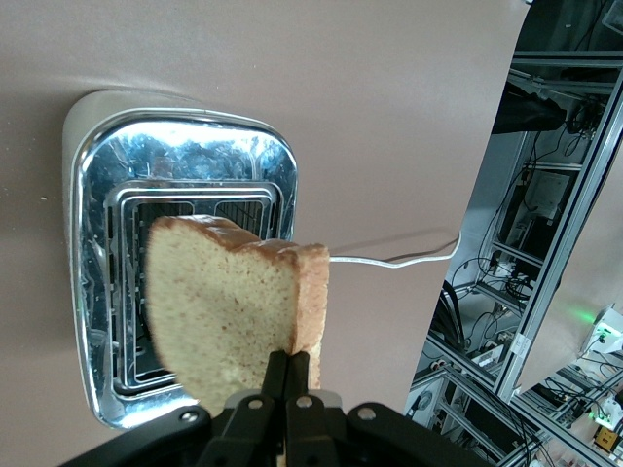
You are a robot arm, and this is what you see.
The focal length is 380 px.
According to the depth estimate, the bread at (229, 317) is 17 centimetres from the camera.
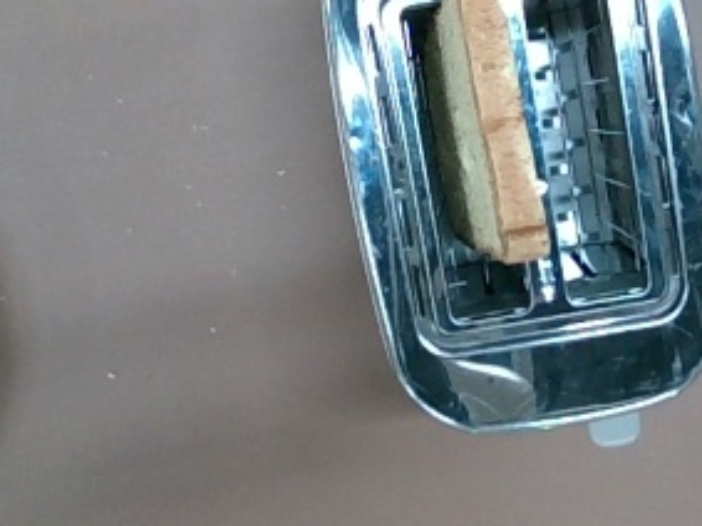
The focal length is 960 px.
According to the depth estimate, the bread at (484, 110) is 32 centimetres from the camera.
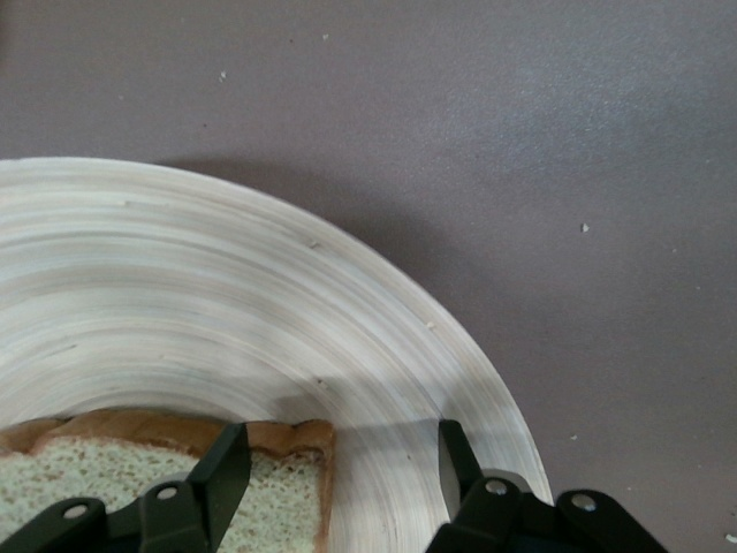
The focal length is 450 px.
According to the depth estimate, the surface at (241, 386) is 16 centimetres from the camera.
